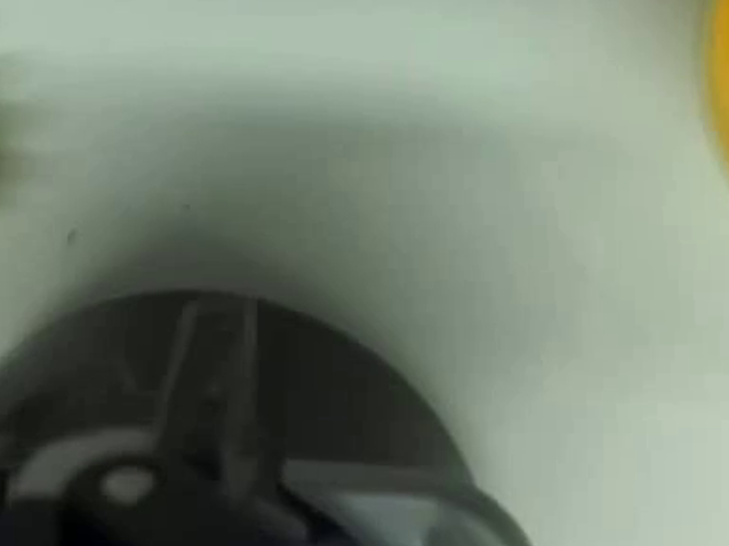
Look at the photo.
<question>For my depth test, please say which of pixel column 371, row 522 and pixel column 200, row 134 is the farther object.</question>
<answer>Pixel column 200, row 134.</answer>
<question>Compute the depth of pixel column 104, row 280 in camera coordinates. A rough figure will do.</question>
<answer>0.27 meters.</answer>
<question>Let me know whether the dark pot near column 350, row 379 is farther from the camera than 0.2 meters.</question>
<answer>Yes.</answer>
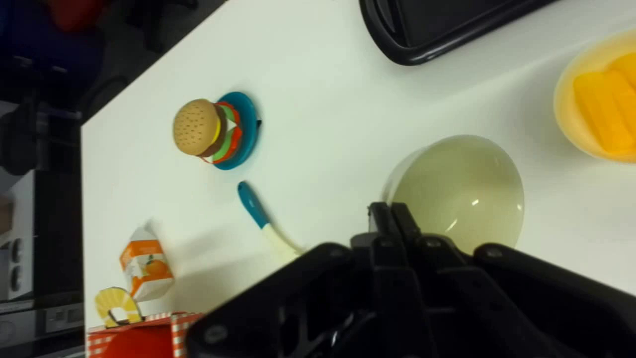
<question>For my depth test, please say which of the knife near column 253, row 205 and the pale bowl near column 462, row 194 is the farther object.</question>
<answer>The knife.</answer>
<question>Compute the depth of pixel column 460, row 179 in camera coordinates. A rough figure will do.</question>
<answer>0.21 meters.</answer>
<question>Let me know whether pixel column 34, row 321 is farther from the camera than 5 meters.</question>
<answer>No.</answer>
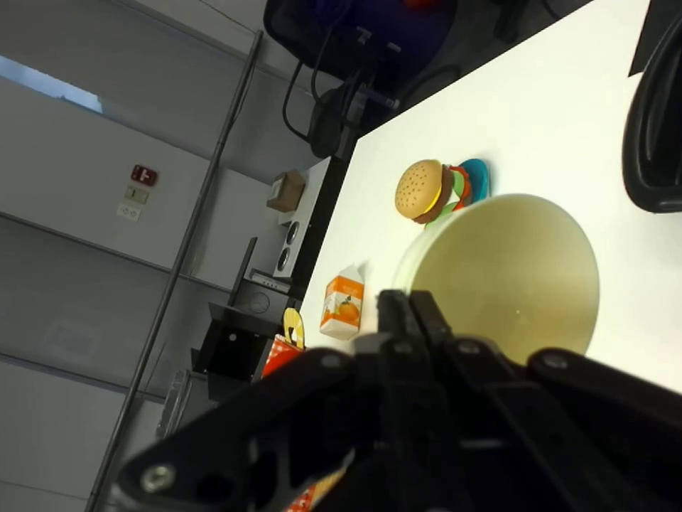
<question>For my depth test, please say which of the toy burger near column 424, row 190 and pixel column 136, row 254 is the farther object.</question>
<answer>Pixel column 136, row 254.</answer>
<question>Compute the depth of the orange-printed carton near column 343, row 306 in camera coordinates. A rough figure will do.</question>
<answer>0.69 meters.</answer>
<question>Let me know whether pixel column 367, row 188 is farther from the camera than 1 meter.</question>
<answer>No.</answer>
